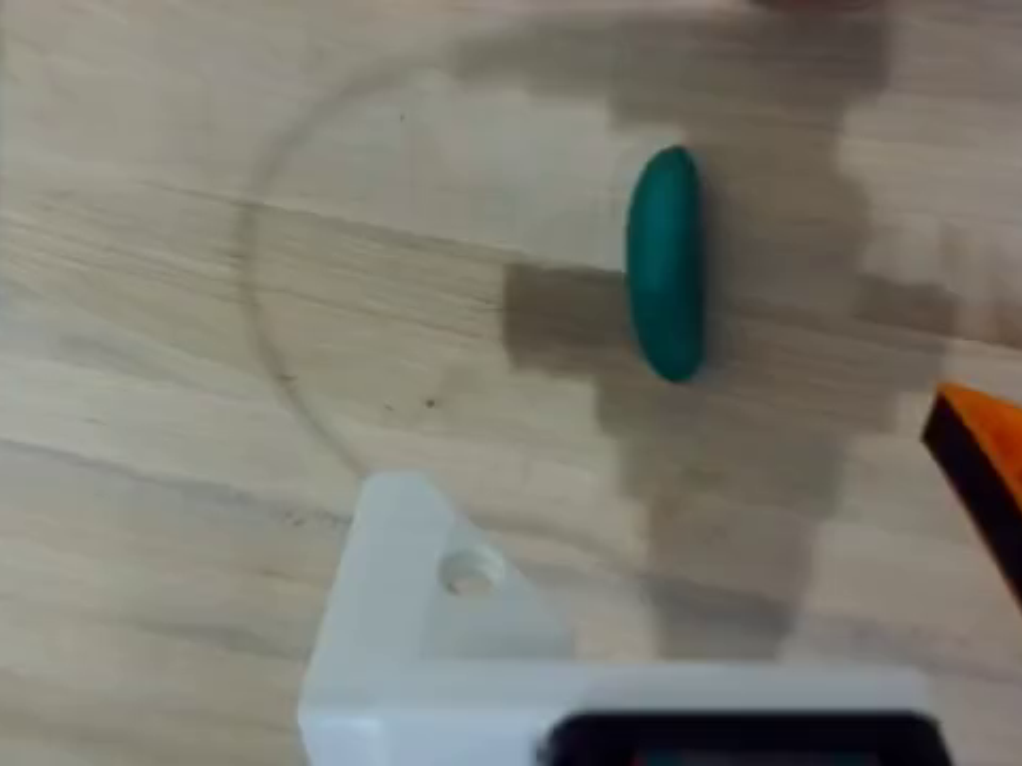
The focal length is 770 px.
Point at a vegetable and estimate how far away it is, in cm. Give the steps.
Location: (665, 260)
Opposite edges: (665, 150), (665, 377)
Size in pixels = 377 − 150 = 227 px
Actual size ≈ 8.9 cm
Distance from the camera = focal length × actual size / size in pixels = 770 × 8.9 / 227 = 30.2 cm
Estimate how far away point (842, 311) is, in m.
0.330
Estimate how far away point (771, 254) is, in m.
0.327
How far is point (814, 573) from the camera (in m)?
0.361
